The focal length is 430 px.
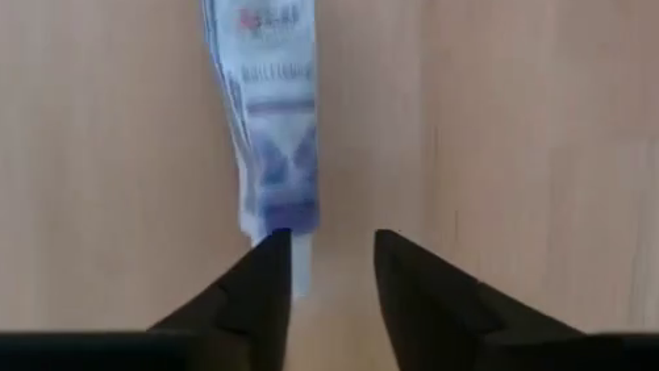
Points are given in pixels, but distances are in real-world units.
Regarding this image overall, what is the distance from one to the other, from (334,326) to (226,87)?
0.09 meters

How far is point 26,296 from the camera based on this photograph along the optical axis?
123mm

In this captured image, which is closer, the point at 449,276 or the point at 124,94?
the point at 449,276

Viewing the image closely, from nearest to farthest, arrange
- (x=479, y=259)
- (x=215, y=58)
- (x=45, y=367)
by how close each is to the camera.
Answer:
1. (x=45, y=367)
2. (x=215, y=58)
3. (x=479, y=259)

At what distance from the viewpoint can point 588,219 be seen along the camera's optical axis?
0.16 m

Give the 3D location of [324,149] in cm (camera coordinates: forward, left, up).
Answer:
(13.4, 0.2, 1.1)

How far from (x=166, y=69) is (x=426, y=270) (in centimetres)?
9.2

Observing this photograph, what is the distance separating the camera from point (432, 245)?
0.15m

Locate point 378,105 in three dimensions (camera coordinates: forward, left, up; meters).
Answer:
(0.136, -0.015, 0.025)

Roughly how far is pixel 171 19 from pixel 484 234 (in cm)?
12.2

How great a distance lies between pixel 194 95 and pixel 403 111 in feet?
0.21

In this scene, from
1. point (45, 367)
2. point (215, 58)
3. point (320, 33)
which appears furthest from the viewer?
point (320, 33)

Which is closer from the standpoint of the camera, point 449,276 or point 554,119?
point 449,276

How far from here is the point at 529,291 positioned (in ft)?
0.51

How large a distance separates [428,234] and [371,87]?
5.2cm

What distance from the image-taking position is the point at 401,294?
3.42 inches

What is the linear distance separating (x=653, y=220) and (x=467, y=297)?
0.13 meters

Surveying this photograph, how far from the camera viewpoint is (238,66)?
0.11 m

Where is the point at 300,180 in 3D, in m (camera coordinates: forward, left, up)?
(0.113, 0.008, 0.001)

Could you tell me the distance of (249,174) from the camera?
11.1 centimetres

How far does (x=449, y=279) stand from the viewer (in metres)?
0.08

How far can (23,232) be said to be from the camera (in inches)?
4.74

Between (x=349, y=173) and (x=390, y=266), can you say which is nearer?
(x=390, y=266)
